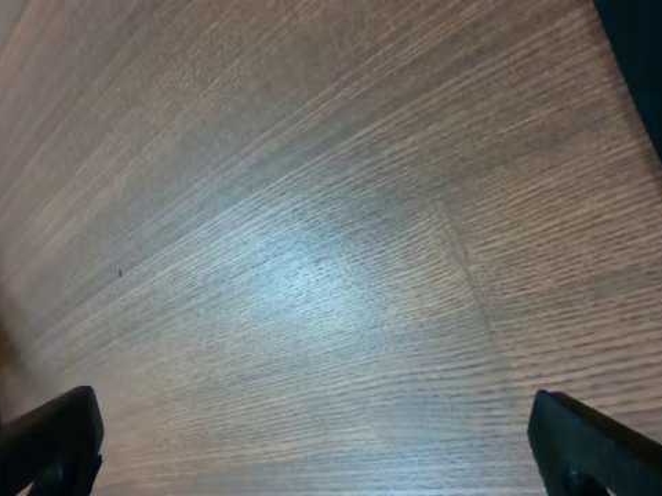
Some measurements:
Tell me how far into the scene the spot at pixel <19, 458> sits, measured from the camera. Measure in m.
0.068

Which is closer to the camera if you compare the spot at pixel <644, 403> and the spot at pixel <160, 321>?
spot at pixel <644, 403>

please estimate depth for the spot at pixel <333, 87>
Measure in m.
0.212

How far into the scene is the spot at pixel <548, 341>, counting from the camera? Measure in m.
0.178

